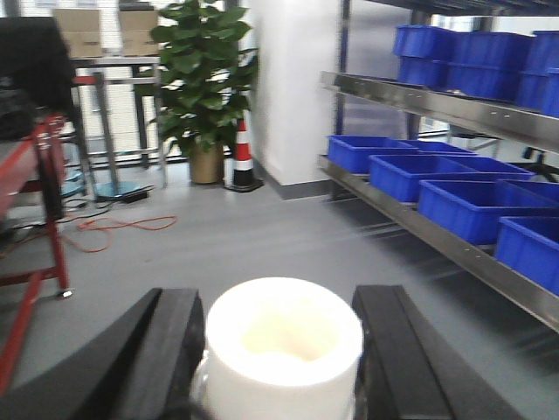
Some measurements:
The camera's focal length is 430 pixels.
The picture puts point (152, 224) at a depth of 8.5 ft.
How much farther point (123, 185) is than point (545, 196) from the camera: 3.4 ft.
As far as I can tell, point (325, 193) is 9.8 ft from the camera.
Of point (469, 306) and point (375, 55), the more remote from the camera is point (375, 55).
